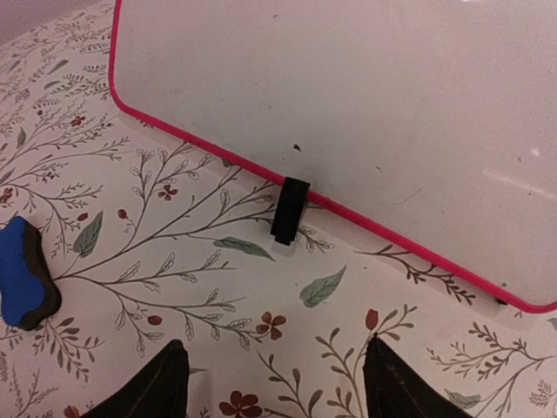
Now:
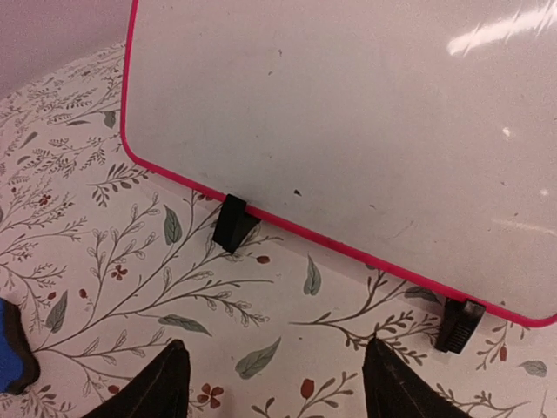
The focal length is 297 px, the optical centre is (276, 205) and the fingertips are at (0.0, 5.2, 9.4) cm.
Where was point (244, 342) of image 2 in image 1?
[309, 269]
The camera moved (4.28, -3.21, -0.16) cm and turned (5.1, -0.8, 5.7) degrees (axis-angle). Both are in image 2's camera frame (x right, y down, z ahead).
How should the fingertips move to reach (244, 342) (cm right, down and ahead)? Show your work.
Match in image 1: (309, 269)
Lens distortion: noticeable, but triangulation still works here
Without the rotation = (309, 269) rotated by (-5.1, 0.8, -5.7) degrees = (322, 293)
Disparity in x = 322 - 244 = 78 px
Pixels from centre = 322 - 276 = 46 px
Depth = (focal length * move right - pixels from centre * move ahead) / disparity = (297 * 4.28 - 46 * (-0.16)) / 78 = (1271.16 - (-7.36)) / 78 = 1278.52 / 78 = 16.4 cm
Right of the camera ≈ -1.9 cm
Down from the camera ≈ 8.2 cm
From the fingertips = (right, down, depth) - fingertips = (-1.9, 8.2, 16.4) - (0.0, 5.2, 9.4) = (-1.9, 3.0, 7.0) cm
Between the fingers? no
